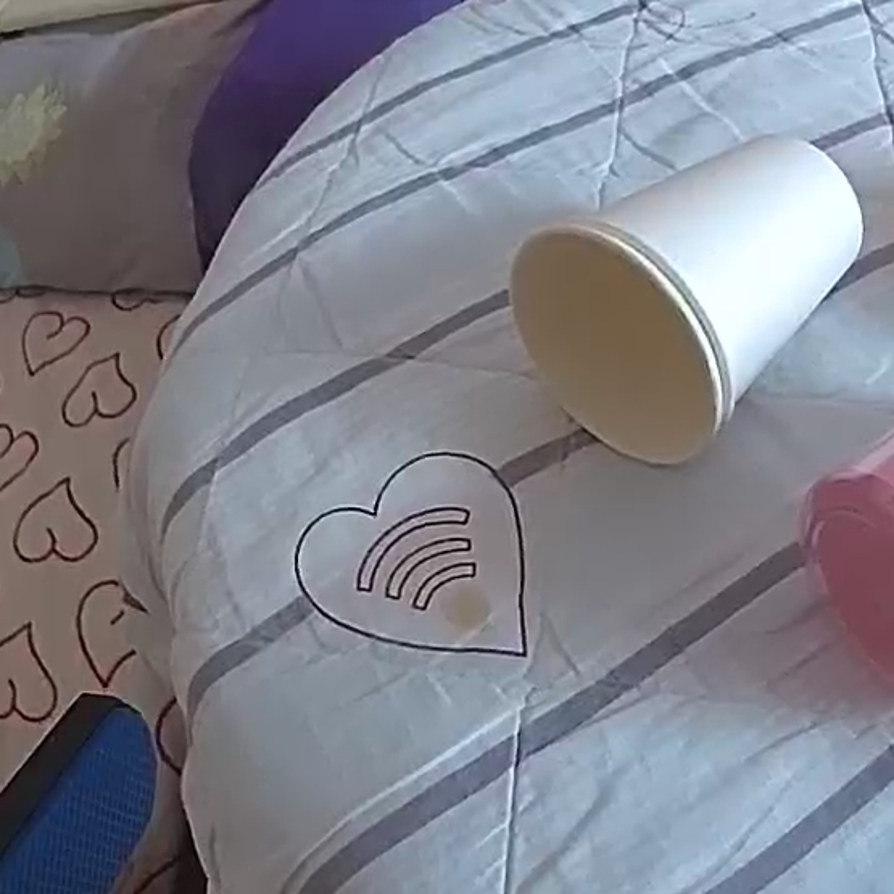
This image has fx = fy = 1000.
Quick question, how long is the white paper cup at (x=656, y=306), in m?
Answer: Probably 0.105m.
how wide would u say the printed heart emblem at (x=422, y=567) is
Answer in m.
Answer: That'd be about 0.065m.
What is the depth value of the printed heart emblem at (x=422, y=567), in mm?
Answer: I'd estimate 267mm.
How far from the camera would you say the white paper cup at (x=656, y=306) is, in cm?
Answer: Around 24.3cm.
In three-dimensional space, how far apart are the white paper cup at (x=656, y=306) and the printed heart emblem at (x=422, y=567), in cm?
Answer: 9.5cm or so.
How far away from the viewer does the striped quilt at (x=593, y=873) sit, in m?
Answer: 0.215m or so.
